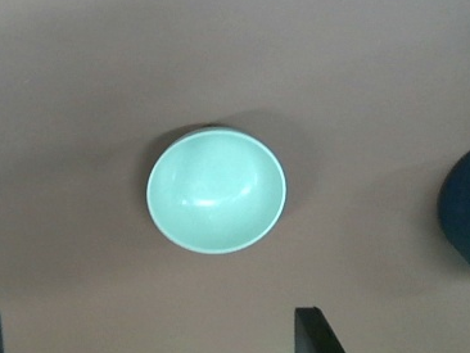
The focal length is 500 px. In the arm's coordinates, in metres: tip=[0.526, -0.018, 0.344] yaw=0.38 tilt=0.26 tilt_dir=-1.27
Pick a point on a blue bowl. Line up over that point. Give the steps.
Blue bowl: pixel (215, 195)
Spot straight below the gripper: (174, 65)
Offset right in the picture ≈ 0.042 m
Offset up in the picture ≈ -0.144 m
Picture right, in the arm's axes = (cos(yaw), sin(yaw)) = (cos(0.38), sin(0.38)) = (0.929, 0.371)
Picture up, in the arm's axes = (-sin(yaw), cos(yaw)) = (-0.371, 0.929)
Move = offset right * picture right + offset up * picture up = 0.042 * (0.929, 0.371) + (-0.144) * (-0.371, 0.929) = (0.092, -0.118) m
Target = tip + move = (0.526, -0.018) + (0.092, -0.118) = (0.618, -0.136) m
Length of the move = sqrt(0.092^2 + (-0.118)^2) = 0.150 m
Lined up before the move (within 0.02 m)? 0.150 >= 0.02, so no
